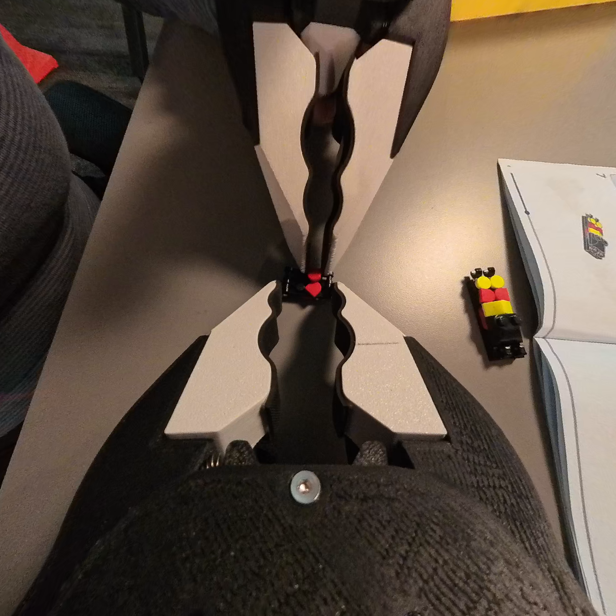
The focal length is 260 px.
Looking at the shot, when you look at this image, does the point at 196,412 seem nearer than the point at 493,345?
Yes

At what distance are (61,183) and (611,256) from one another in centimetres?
37.2

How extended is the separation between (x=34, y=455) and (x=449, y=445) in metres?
0.183

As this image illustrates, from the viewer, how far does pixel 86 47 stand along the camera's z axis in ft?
3.950

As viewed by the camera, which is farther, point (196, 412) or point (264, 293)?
point (264, 293)

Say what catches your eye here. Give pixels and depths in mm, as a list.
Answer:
- small black lego plate (293,288): 148 mm
- open instruction booklet (573,266): 154 mm

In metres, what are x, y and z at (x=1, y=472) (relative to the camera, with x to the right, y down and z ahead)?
(-0.264, 0.142, 0.223)

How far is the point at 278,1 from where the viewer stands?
0.323ft

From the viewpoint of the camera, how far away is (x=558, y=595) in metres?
0.041

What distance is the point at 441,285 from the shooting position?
16.0 centimetres

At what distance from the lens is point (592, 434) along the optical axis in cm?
12.9

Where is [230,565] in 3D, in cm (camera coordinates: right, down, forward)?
(-1.2, 4.1, 4.1)

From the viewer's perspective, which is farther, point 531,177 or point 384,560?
point 531,177

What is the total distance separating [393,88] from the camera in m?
0.111

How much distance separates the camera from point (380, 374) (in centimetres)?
7.9

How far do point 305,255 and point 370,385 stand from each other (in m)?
0.084

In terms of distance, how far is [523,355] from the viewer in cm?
14.1

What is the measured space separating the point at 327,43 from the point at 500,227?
0.149 m
